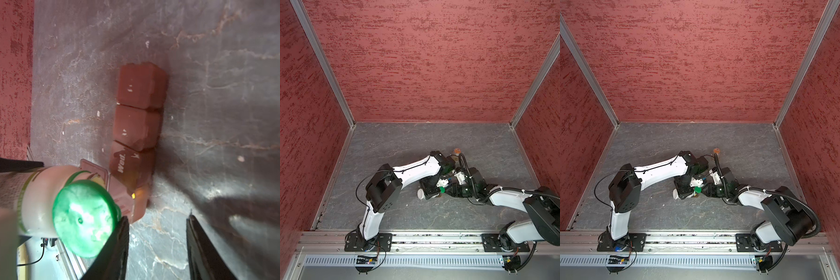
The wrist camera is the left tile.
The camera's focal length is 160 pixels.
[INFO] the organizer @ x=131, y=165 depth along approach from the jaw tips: 3.7 centimetres.
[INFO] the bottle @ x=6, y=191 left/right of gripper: Left.
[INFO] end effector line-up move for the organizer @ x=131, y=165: 1.7 centimetres left, then 1.5 centimetres up.
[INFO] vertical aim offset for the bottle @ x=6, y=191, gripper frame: 0.5 centimetres up.
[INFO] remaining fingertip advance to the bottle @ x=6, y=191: 2.2 centimetres.
